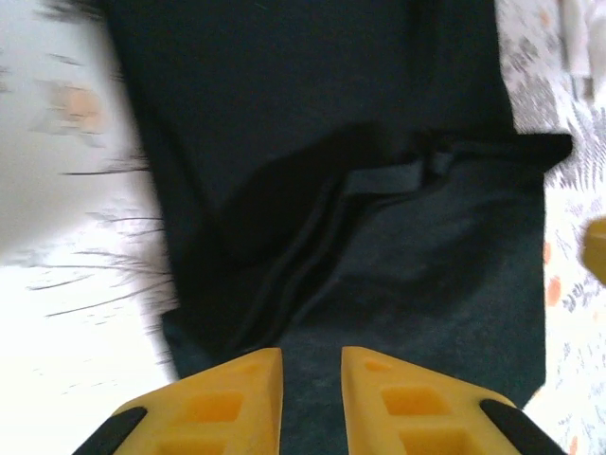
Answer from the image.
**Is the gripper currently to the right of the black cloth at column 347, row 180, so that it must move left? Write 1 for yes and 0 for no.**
0

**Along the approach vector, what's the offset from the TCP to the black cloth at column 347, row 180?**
0.089 meters.

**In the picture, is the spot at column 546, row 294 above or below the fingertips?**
Above.

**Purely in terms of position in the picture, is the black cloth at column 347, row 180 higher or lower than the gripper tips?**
Higher.

